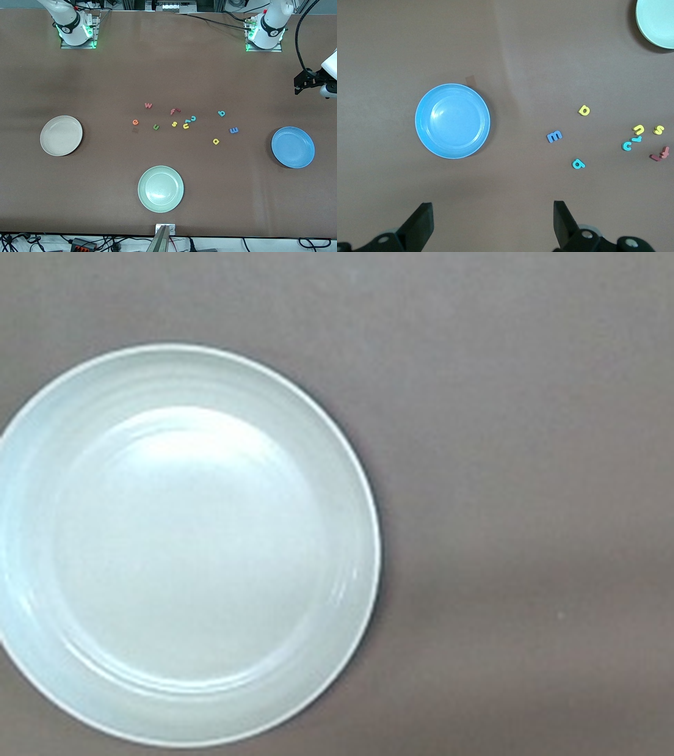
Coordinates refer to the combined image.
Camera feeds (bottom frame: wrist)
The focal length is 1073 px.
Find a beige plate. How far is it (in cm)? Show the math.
Pixel: (175, 542)
Endpoints: (177, 346), (177, 746)
Size in the image = 746 - 346 = 400 px
True size ≈ 19.7 cm
Depth = focal length * true size / size in the image = 1073 * 19.7 / 400 = 52.8 cm
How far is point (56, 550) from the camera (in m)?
0.537
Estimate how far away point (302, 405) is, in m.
0.510
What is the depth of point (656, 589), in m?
0.543
